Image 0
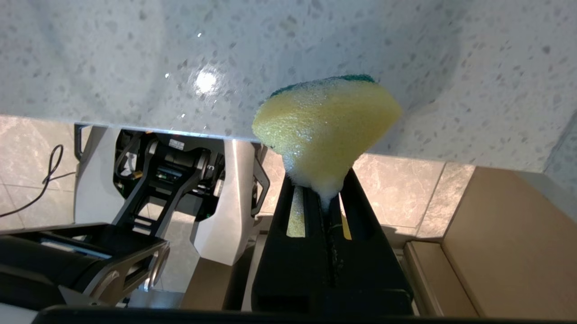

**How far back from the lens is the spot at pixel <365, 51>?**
roughly 128 mm

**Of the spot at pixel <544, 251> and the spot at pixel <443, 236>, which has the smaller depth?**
the spot at pixel <544, 251>

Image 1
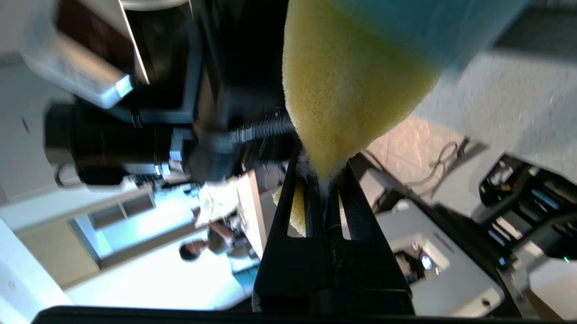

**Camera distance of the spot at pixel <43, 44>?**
roughly 140 mm

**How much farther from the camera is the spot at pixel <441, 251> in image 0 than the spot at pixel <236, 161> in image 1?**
1030 mm

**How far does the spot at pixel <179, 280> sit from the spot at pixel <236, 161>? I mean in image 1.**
roughly 4150 mm

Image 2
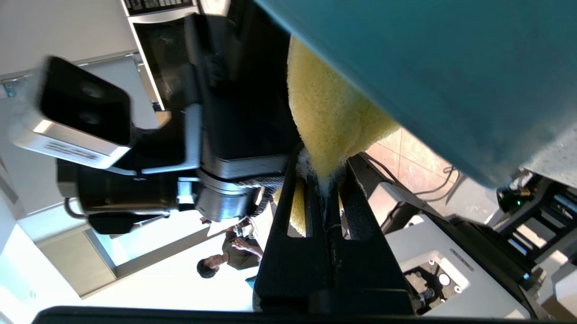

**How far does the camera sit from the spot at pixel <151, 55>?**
roughly 1338 mm

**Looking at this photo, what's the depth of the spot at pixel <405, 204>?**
roughly 524 mm

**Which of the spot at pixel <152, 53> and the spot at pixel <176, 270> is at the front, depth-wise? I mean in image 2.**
the spot at pixel <152, 53>

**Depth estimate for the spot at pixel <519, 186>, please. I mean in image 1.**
roughly 912 mm

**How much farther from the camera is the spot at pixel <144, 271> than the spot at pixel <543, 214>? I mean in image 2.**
roughly 2879 mm

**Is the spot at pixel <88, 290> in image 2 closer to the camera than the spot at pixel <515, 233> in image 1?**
no

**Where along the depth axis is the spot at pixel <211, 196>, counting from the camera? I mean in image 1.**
roughly 1703 mm

